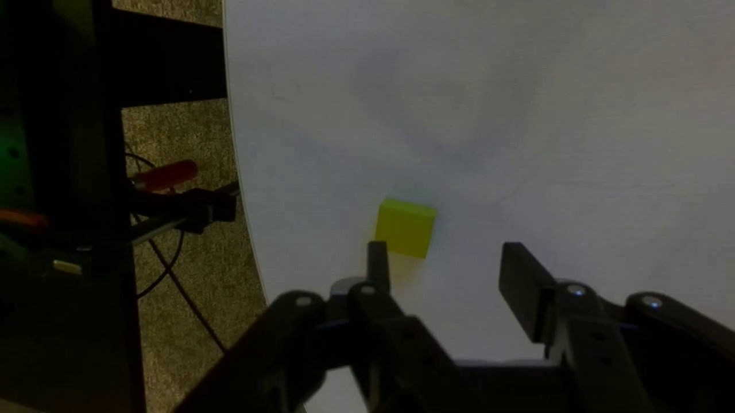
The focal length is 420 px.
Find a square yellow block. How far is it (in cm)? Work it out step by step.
Pixel: (404, 228)
Edge pixels: (377, 222), (430, 234)
Size in the image = sqrt((430 - 377)^2 + (234 - 222)^2) = 54 px
Real size ≈ 3.2 cm
Depth = focal length * real size / size in the image = 420 * 3.2 / 54 = 24.9 cm
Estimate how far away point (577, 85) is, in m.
0.22
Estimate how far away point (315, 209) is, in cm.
27.1
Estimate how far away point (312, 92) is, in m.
0.25
